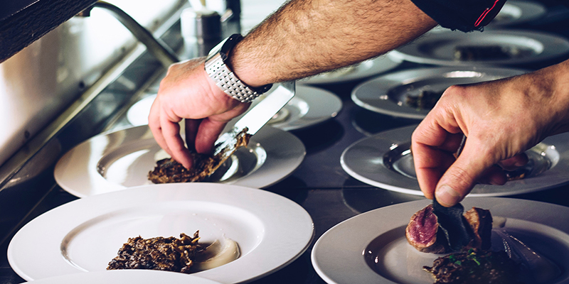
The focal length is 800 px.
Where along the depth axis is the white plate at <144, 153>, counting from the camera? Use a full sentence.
The white plate at <144, 153> lies at roughly 967 mm from the camera.

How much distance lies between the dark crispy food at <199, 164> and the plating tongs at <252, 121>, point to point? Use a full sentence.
The direct distance between the dark crispy food at <199, 164> and the plating tongs at <252, 121> works out to 76 mm.

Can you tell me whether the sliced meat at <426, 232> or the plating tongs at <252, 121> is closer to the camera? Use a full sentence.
Between the sliced meat at <426, 232> and the plating tongs at <252, 121>, the one more in the foreground is the sliced meat.

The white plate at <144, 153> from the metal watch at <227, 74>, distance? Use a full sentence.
The estimated distance from the metal watch at <227, 74> to the white plate at <144, 153> is 168 mm.

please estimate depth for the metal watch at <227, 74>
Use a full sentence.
The distance from the camera to the metal watch at <227, 74> comes out to 873 mm.

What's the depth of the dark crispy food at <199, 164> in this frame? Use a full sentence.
Seen from the camera, the dark crispy food at <199, 164> lies at a depth of 893 mm.

